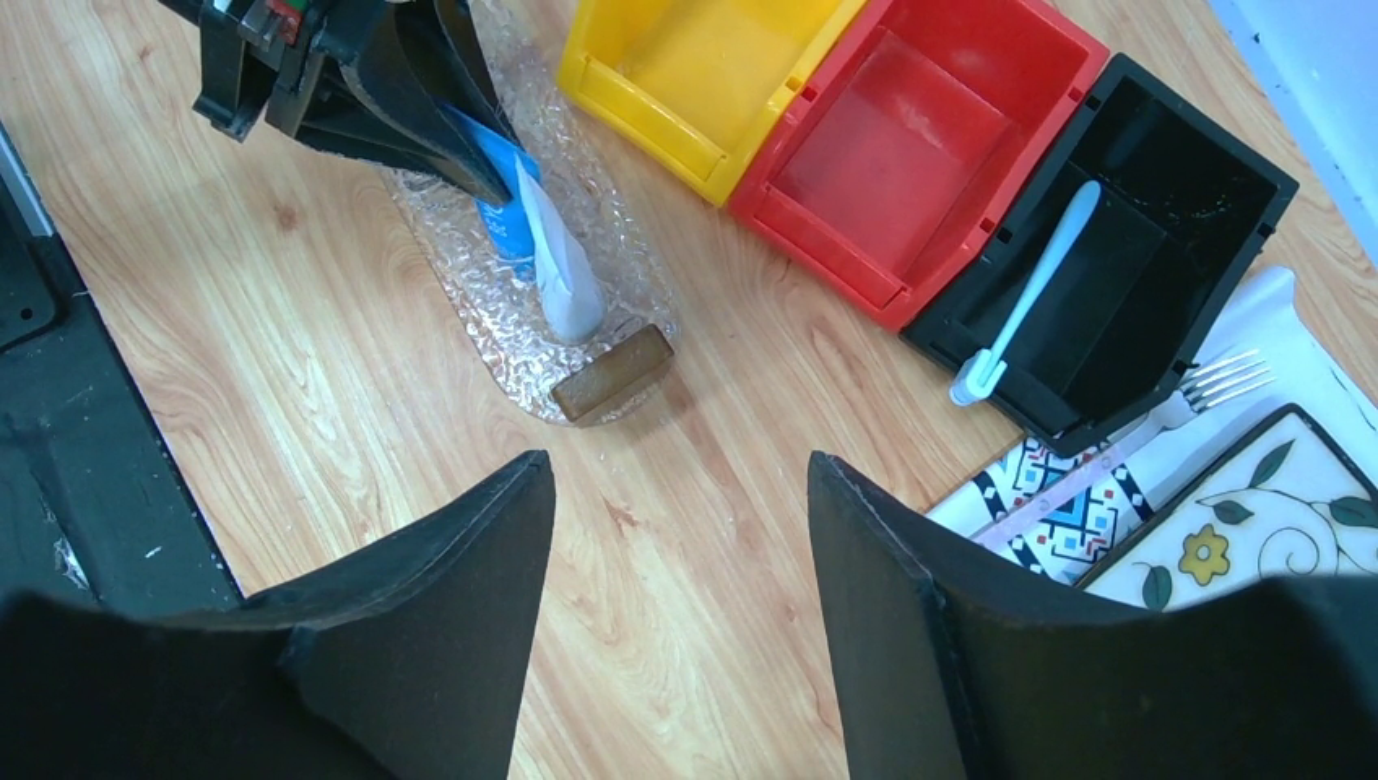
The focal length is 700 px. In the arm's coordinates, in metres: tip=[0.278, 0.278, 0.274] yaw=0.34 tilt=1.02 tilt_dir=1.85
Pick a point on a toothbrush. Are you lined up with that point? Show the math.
Toothbrush: at (983, 369)
Spot straight below the gripper: (633, 478)
Gap right in the image ~ 0.182 m
Gap up in the image ~ 0.056 m
Image right, in the arm's axes = (cos(yaw), sin(yaw)) = (cos(0.34), sin(0.34)) = (0.943, 0.333)
Image up, in the arm's axes = (-sin(yaw), cos(yaw)) = (-0.333, 0.943)
Move = gap right * image right + gap up * image up = 0.182 * (0.943, 0.333) + 0.056 * (-0.333, 0.943) = (0.153, 0.113) m
Goal = tip + move = (0.278, 0.278) + (0.153, 0.113) = (0.431, 0.391) m
Length of the move = sqrt(0.153**2 + 0.113**2) = 0.190 m
Lined up (within 0.02 m)? 0.190 >= 0.02, so no
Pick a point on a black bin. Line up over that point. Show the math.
Black bin: at (1193, 190)
Spot straight below the gripper: (633, 478)
Gap right in the image ~ 0.322 m
Gap up in the image ~ 0.164 m
Image right, in the arm's axes = (cos(yaw), sin(yaw)) = (cos(0.34), sin(0.34)) = (0.943, 0.333)
Image up, in the arm's axes = (-sin(yaw), cos(yaw)) = (-0.333, 0.943)
Move = gap right * image right + gap up * image up = 0.322 * (0.943, 0.333) + 0.164 * (-0.333, 0.943) = (0.249, 0.262) m
Goal = tip + move = (0.278, 0.278) + (0.249, 0.262) = (0.527, 0.540) m
Length of the move = sqrt(0.249**2 + 0.262**2) = 0.361 m
Lined up before the move (within 0.02 m)? 0.361 >= 0.02, so no
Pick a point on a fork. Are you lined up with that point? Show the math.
Fork: at (1237, 374)
Spot straight below the gripper: (633, 478)
Gap right in the image ~ 0.372 m
Gap up in the image ~ 0.062 m
Image right, in the arm's axes = (cos(yaw), sin(yaw)) = (cos(0.34), sin(0.34)) = (0.943, 0.333)
Image up, in the arm's axes = (-sin(yaw), cos(yaw)) = (-0.333, 0.943)
Move = gap right * image right + gap up * image up = 0.372 * (0.943, 0.333) + 0.062 * (-0.333, 0.943) = (0.330, 0.182) m
Goal = tip + move = (0.278, 0.278) + (0.330, 0.182) = (0.608, 0.460) m
Length of the move = sqrt(0.330**2 + 0.182**2) = 0.377 m
Lined up (within 0.02 m)? 0.377 >= 0.02, so no
